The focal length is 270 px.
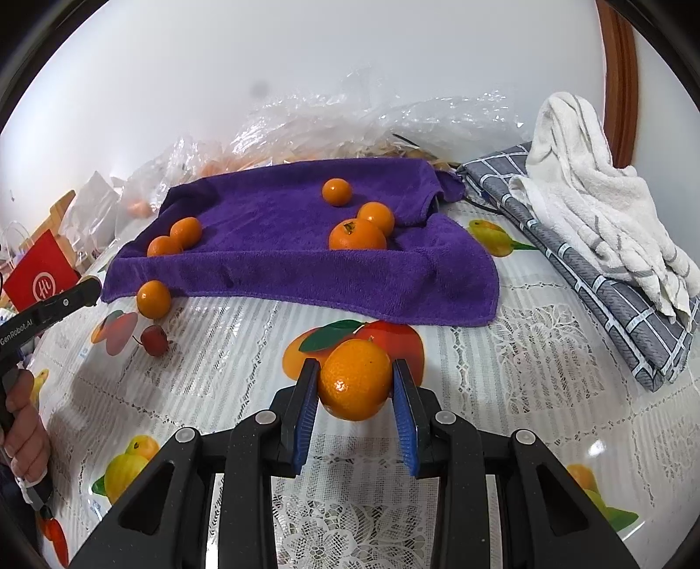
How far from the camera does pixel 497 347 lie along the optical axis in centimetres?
14.7

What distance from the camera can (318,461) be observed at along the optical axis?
4.45 inches

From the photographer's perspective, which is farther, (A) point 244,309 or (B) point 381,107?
(B) point 381,107

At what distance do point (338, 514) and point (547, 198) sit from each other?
0.278 metres

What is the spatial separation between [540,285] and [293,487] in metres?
0.217

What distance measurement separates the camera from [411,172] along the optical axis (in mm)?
289

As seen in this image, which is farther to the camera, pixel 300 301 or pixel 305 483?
pixel 300 301

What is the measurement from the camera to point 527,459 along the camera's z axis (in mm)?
52

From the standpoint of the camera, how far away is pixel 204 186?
32.8 centimetres

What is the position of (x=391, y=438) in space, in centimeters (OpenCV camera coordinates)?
(1.8, 6.8, 11.9)

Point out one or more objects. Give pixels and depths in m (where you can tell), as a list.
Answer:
- grey checked cloth (613, 301)
- white towel (603, 210)
- red box (39, 275)
- small red fruit (154, 340): 0.156 m

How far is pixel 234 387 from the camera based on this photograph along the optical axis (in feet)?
0.476

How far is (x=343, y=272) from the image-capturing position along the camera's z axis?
16.8cm

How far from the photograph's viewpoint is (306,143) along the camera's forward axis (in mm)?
340

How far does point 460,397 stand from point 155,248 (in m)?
0.278

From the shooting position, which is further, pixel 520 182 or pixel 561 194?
pixel 520 182

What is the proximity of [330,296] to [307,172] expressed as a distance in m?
0.222

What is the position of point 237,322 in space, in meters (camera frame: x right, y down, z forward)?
(-0.085, 0.018, 0.181)
